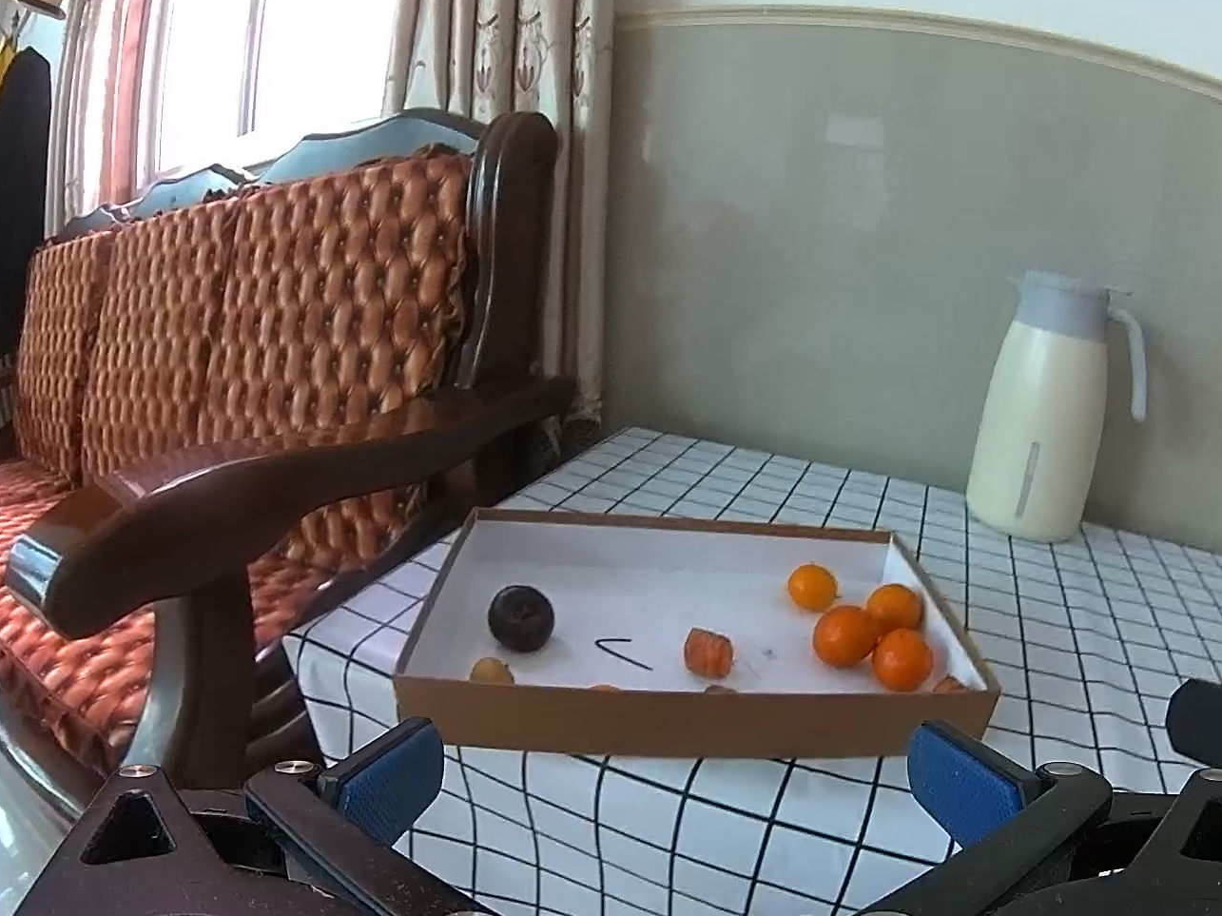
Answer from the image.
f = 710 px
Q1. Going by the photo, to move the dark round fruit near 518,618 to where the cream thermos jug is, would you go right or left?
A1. right

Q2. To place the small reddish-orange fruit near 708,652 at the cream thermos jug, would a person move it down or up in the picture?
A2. up

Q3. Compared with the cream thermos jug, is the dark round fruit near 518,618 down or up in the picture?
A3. down

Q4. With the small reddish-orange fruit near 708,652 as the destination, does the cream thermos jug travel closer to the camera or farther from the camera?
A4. closer

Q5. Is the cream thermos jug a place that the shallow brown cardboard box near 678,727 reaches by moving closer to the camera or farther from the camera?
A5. farther

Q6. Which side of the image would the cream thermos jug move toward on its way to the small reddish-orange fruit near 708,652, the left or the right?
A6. left

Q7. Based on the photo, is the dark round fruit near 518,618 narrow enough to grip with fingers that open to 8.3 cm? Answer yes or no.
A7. yes

